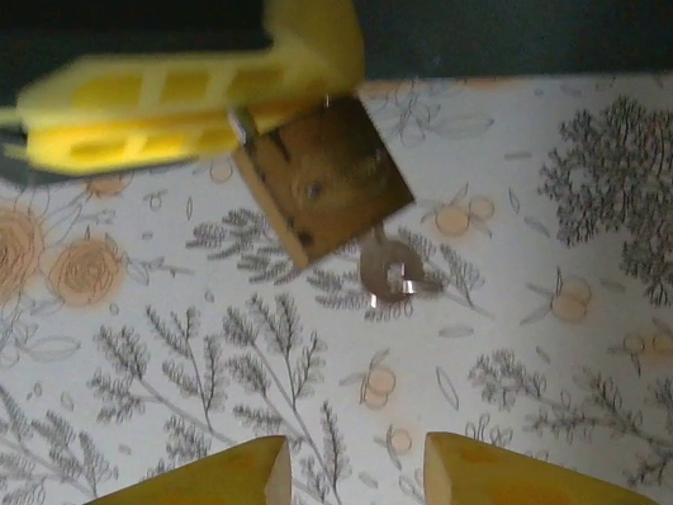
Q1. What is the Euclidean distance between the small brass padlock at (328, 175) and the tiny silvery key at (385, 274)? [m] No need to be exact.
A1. 0.08 m.

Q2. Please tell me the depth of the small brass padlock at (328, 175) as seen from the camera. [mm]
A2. 93 mm.

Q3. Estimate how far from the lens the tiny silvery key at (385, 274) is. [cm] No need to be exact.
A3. 17 cm.

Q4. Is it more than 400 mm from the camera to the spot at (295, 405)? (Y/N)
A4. N.

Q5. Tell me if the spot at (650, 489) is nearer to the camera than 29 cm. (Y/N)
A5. Y.

